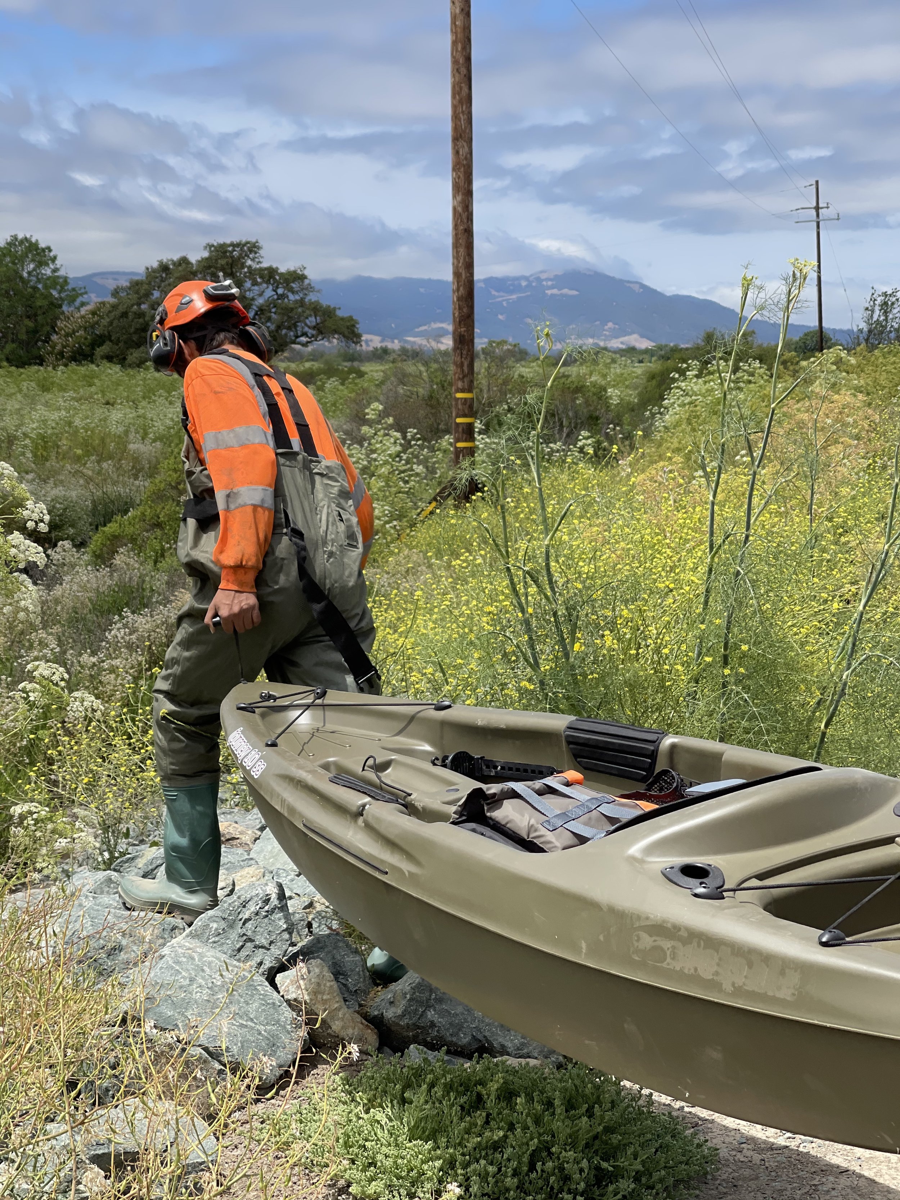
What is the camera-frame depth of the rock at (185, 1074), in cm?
301.8
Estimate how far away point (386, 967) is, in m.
3.754
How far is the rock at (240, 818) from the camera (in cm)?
530.1
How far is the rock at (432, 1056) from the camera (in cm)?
319.0
